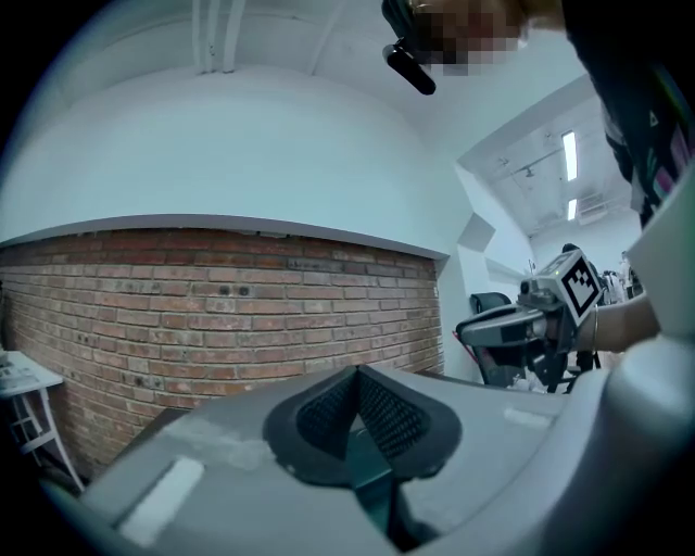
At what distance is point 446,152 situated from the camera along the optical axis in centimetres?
96.0

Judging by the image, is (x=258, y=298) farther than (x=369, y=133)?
No

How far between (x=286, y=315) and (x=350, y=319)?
0.262 m

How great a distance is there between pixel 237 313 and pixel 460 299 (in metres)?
1.076

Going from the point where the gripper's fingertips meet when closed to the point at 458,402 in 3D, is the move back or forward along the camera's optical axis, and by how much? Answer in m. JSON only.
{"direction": "back", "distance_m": 0.056}

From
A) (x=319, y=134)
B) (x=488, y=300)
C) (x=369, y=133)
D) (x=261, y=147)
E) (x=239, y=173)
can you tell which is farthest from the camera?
(x=369, y=133)

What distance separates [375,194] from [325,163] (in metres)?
0.267

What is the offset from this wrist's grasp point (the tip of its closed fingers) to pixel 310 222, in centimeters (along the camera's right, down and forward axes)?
(-14.7, -25.4, 43.5)

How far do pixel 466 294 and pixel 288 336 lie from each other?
91.4 centimetres

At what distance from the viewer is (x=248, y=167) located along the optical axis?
0.478 metres

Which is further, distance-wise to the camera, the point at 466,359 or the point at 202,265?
the point at 466,359

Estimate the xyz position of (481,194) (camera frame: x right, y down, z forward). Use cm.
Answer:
(98.9, -63.8, 95.4)

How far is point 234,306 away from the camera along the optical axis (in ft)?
1.642

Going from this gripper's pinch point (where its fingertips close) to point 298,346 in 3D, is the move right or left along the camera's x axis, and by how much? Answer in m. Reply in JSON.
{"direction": "left", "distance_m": 0.200}

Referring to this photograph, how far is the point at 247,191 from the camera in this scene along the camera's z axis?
1.524ft

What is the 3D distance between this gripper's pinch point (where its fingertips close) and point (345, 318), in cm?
57.6

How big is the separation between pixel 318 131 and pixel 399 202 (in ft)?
1.825

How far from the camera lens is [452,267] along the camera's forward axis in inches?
34.98

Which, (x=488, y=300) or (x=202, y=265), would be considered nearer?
(x=202, y=265)

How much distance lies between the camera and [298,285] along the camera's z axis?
0.618 m

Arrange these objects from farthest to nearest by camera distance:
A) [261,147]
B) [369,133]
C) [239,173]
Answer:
1. [369,133]
2. [261,147]
3. [239,173]

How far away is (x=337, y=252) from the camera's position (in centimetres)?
72.0

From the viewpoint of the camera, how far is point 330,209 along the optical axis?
590 millimetres

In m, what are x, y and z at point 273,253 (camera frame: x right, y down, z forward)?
(-0.298, -0.101, 0.597)

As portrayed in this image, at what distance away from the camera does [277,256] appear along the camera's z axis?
1.979 ft

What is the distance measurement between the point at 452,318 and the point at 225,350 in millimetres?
1111

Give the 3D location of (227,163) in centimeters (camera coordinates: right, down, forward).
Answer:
(-45.1, -42.9, 44.5)
